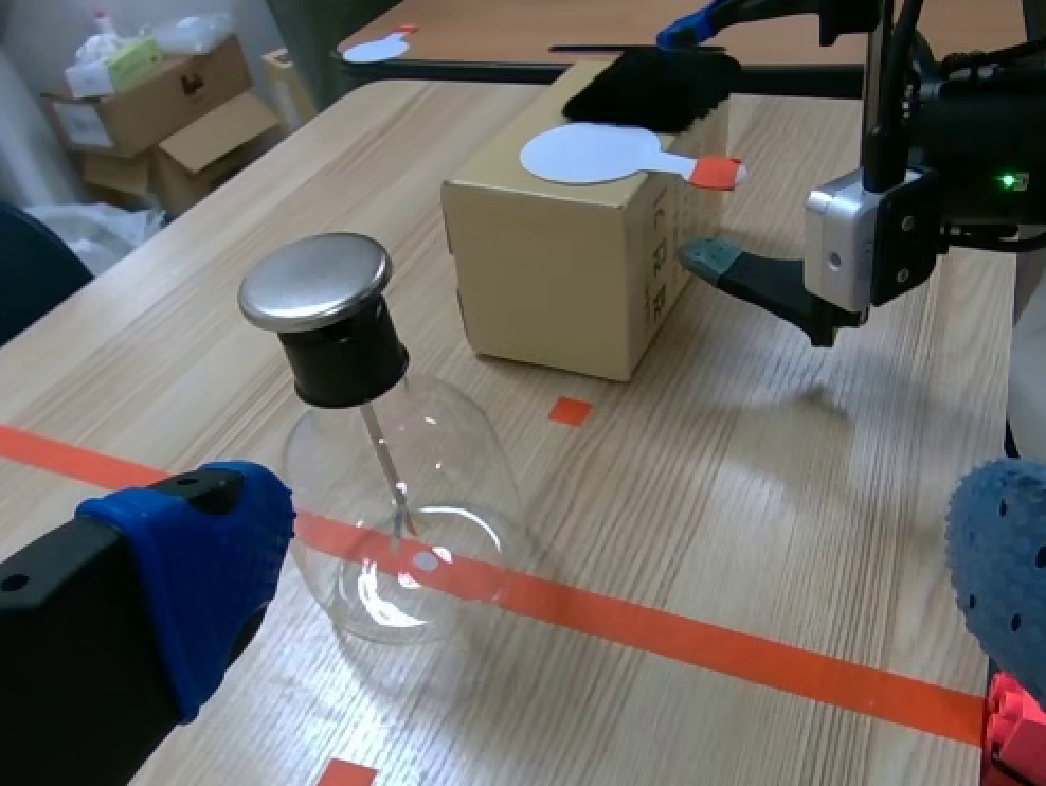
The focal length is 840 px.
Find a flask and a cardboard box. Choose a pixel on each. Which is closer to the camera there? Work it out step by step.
Flask: at (409, 541), depth ≈ 31.3 cm
Cardboard box: at (574, 276), depth ≈ 41.3 cm
Depths: 31.3 < 41.3
Answer: flask
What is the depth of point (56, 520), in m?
0.421
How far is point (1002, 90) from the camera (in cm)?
30.3
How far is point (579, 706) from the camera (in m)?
0.316
